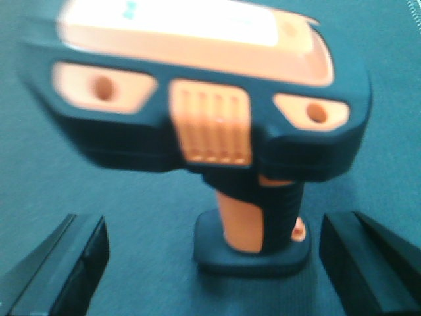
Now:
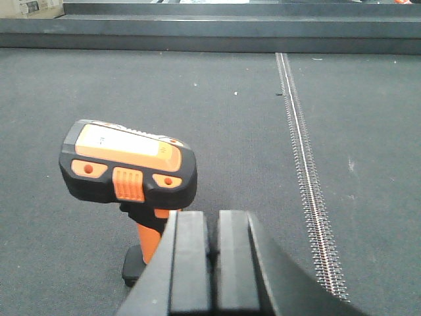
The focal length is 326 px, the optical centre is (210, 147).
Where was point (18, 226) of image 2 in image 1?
[42, 179]
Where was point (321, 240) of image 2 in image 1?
out of view
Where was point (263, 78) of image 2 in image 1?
out of view
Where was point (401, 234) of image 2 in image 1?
out of view
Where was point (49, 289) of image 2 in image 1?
hidden
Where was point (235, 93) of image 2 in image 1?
out of view
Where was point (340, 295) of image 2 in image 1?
out of view
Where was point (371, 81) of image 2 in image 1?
out of view
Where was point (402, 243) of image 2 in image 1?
out of view
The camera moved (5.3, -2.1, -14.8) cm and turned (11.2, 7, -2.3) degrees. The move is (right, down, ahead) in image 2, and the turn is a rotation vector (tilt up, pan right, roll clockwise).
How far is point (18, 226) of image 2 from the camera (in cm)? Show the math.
Same point in image 1: (42, 179)
Lens distortion: small
Without the rotation = (42, 179) rotated by (-11.2, -7, 2.3) degrees = (-23, 242)
Parallax in x = -23 − 18 = -41 px
Pixels from centre = -23 − 210 = -233 px
Depth = (focal length × move right − pixels from centre × move ahead) ÷ parallax = (326 × 5.3 − (-233) × (-14.8)) ÷ (-41) = (1727.8 − 3448.4) ÷ (-41) = -1720.6 ÷ (-41) = 42.0 cm
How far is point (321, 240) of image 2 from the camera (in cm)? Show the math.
Same point in image 1: out of view, so can't triangulate
Depth ≈ 39.2 cm
